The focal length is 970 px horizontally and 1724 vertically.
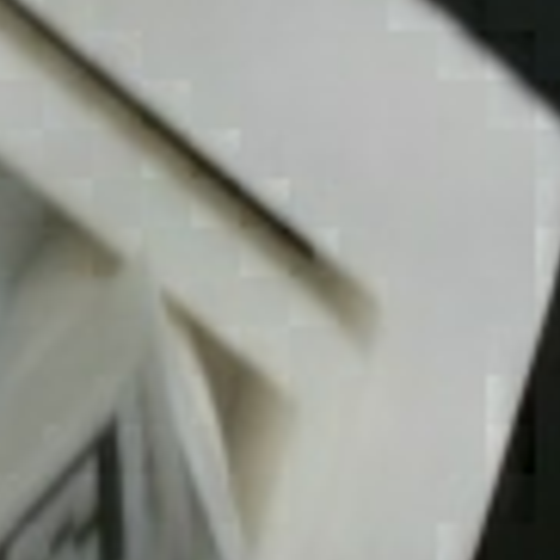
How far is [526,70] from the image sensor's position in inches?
6.11

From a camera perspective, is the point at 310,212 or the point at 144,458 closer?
the point at 144,458

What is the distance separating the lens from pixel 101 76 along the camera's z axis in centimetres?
11.7

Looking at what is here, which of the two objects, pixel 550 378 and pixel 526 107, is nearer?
pixel 526 107

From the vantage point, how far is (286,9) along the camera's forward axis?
0.118 m

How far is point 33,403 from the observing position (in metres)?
0.111

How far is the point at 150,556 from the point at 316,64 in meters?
0.054

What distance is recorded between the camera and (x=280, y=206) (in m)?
0.121

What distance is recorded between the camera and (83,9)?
0.112 m

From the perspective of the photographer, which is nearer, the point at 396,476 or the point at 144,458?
the point at 144,458

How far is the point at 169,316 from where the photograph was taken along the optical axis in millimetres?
121

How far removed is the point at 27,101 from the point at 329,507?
4.8 centimetres

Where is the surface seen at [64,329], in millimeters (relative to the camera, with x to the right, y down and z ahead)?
(-27, 3, 119)

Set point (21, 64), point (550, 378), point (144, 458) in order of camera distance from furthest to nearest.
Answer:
1. point (550, 378)
2. point (21, 64)
3. point (144, 458)

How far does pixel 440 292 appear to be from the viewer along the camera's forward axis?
0.127m

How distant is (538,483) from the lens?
16.6 centimetres

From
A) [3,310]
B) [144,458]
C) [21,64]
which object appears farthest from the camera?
[3,310]

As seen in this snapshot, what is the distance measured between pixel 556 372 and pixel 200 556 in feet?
0.335

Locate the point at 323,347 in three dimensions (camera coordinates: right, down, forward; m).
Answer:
(0.005, 0.005, 0.124)

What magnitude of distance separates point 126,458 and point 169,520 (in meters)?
0.013

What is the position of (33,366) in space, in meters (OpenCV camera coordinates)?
(-0.031, 0.006, 0.120)

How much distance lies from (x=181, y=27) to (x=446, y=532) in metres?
0.051
